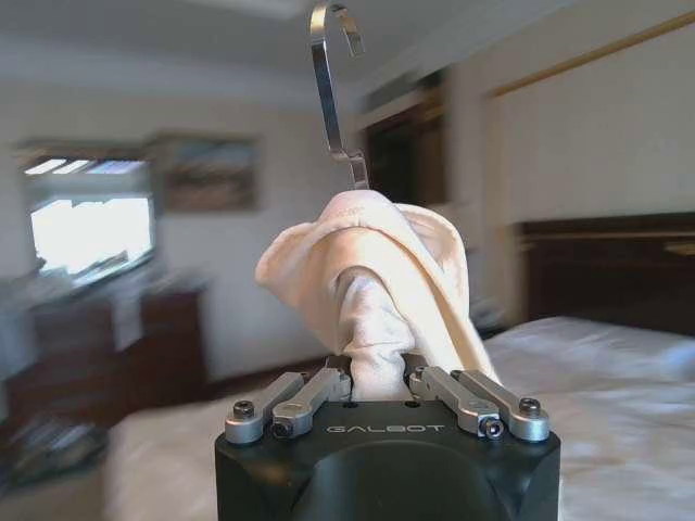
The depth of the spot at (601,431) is 3.6 feet.
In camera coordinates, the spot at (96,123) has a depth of 9.6 feet.
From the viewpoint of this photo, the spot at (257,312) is 11.7 feet away.
